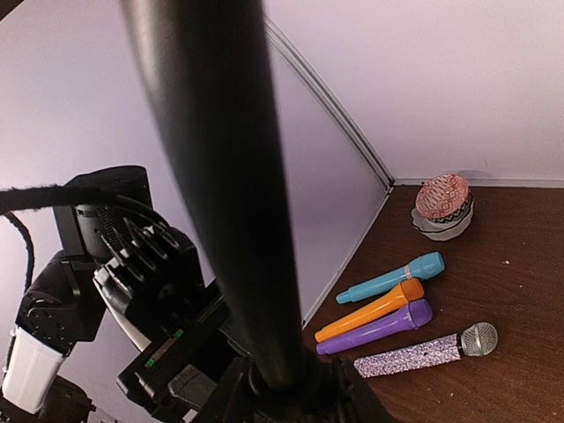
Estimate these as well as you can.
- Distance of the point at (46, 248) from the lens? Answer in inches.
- 17 inches
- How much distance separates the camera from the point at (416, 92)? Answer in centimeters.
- 53 centimeters
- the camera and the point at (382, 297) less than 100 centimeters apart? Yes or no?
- Yes
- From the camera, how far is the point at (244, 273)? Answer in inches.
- 2 inches
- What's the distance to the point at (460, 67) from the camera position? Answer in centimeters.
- 42 centimeters
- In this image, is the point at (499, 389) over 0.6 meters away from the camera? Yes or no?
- No
